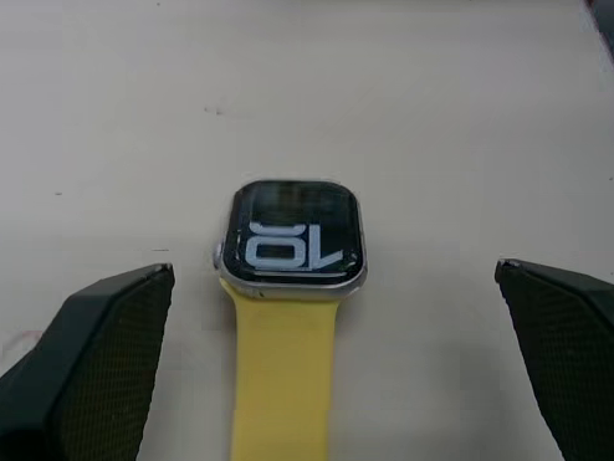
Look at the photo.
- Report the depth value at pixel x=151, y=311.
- That's 8.8 centimetres.
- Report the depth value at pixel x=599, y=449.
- That's 7.1 centimetres.
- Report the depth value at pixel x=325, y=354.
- That's 10.9 centimetres.
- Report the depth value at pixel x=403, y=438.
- That's 10.7 centimetres.
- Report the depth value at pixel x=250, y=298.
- That's 11.4 centimetres.
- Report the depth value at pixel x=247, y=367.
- That's 10.8 centimetres.
